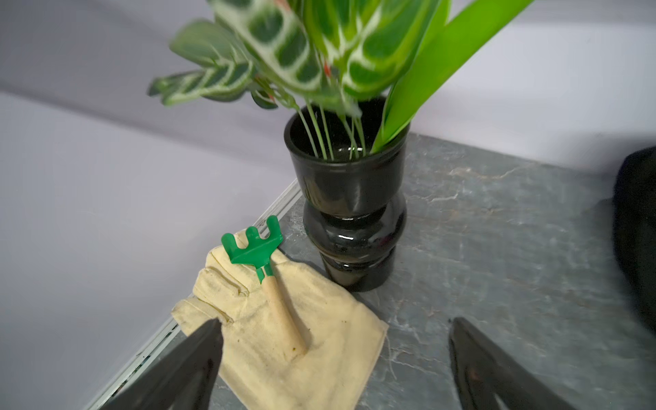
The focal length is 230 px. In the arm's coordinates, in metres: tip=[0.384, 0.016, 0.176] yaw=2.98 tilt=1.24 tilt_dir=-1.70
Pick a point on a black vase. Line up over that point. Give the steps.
Black vase: pixel (351, 213)
Spot straight below the gripper: (350, 391)
Gap right in the picture ≈ 0.013 m
Gap up in the picture ≈ 0.087 m
Picture right, in the arm's axes = (cos(yaw), sin(yaw)) = (cos(2.98), sin(2.98)) = (-0.987, 0.161)
Picture up, in the arm's axes = (-sin(yaw), cos(yaw)) = (-0.161, -0.987)
Move = gap right · picture right + gap up · picture up = 0.013 · (-0.987, 0.161) + 0.087 · (-0.161, -0.987) = (-0.027, -0.084) m
New position = tip + move = (0.384, 0.016) + (-0.027, -0.084) = (0.357, -0.068) m
Length of the move = √((-0.027)² + (-0.084)²) = 0.088 m
Lined up to begin with (within 0.02 m)? 0.088 ≥ 0.02, so no
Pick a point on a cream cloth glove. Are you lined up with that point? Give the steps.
Cream cloth glove: pixel (338, 335)
Spot straight below the gripper: (350, 391)
Gap right in the picture ≈ -0.008 m
Gap up in the picture ≈ 0.044 m
Picture right, in the arm's axes = (cos(yaw), sin(yaw)) = (cos(2.98), sin(2.98)) = (-0.987, 0.161)
Picture up, in the arm's axes = (-sin(yaw), cos(yaw)) = (-0.161, -0.987)
Move = gap right · picture right + gap up · picture up = -0.008 · (-0.987, 0.161) + 0.044 · (-0.161, -0.987) = (0.001, -0.045) m
New position = tip + move = (0.384, 0.016) + (0.001, -0.045) = (0.385, -0.029) m
Length of the move = √(0.001² + (-0.045)²) = 0.045 m
Lined up (within 0.02 m)? 0.045 ≥ 0.02, so no
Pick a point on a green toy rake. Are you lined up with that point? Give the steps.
Green toy rake: pixel (254, 248)
Spot straight below the gripper: (350, 391)
Gap right in the picture ≈ -0.117 m
Gap up in the picture ≈ 0.141 m
Picture right, in the arm's axes = (cos(yaw), sin(yaw)) = (cos(2.98), sin(2.98)) = (-0.987, 0.161)
Picture up, in the arm's axes = (-sin(yaw), cos(yaw)) = (-0.161, -0.987)
Move = gap right · picture right + gap up · picture up = -0.117 · (-0.987, 0.161) + 0.141 · (-0.161, -0.987) = (0.093, -0.158) m
New position = tip + move = (0.384, 0.016) + (0.093, -0.158) = (0.477, -0.142) m
Length of the move = √(0.093² + (-0.158)²) = 0.183 m
Lined up (within 0.02 m)? 0.183 ≥ 0.02, so no
